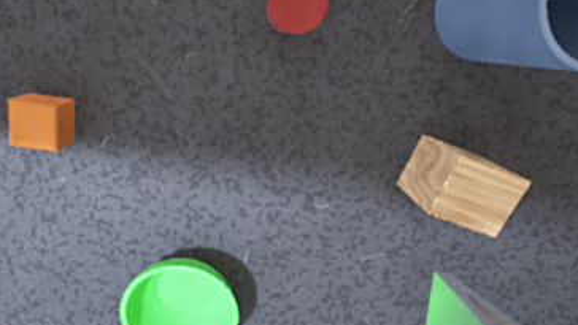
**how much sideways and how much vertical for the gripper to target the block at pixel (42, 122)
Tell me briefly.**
11 cm to the left and 1 cm up.

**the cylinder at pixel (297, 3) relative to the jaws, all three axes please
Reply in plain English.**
Estimate: 4 cm to the right, 7 cm up and 16 cm forward.

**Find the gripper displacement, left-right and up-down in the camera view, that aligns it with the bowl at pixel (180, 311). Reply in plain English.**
4 cm to the left and 16 cm down to line up with the bowl at pixel (180, 311).

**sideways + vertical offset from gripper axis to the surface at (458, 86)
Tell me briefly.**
Jog 16 cm to the right and 3 cm up.

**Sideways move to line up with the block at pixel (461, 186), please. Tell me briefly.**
Looks like 14 cm to the right.

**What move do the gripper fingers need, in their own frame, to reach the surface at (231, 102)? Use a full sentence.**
That's 0 cm to the right, 2 cm up and 20 cm forward.

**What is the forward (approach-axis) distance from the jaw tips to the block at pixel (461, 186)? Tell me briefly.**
15 cm ahead.

